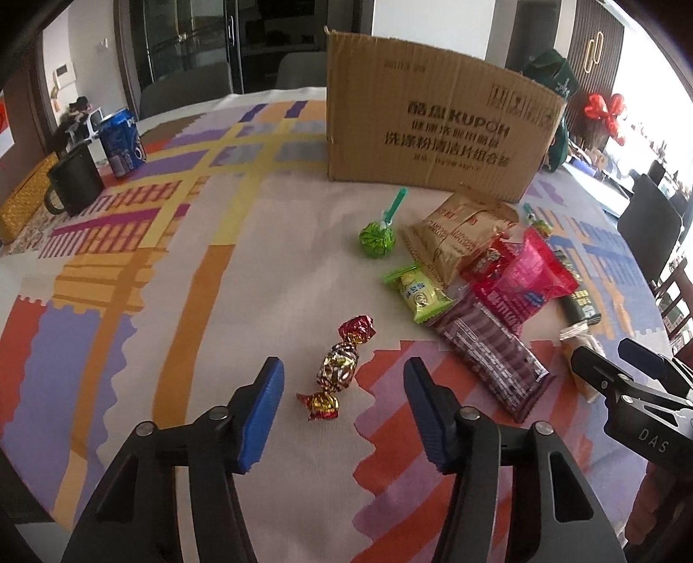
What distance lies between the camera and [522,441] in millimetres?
61

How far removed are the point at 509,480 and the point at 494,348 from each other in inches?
3.31

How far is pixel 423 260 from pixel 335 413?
124 mm

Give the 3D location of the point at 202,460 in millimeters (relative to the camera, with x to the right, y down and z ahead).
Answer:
(-37, 44, 53)

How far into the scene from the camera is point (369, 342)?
154mm

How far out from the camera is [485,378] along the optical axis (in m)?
0.137

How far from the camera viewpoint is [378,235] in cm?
17.8

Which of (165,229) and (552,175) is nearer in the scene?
(165,229)

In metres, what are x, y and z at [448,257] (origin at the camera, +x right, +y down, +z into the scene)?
(0.070, -0.025, 0.168)

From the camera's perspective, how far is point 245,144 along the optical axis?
305mm

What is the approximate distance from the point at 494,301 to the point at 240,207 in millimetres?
222

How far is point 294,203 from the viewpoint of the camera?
0.225 metres

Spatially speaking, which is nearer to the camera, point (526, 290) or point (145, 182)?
point (526, 290)

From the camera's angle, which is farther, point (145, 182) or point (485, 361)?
point (145, 182)

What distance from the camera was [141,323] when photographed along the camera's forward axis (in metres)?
0.150

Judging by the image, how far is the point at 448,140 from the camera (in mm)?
199

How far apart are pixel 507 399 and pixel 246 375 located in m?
0.153

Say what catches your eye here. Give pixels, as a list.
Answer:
- black mug [73,179]
- blue soda can [122,142]
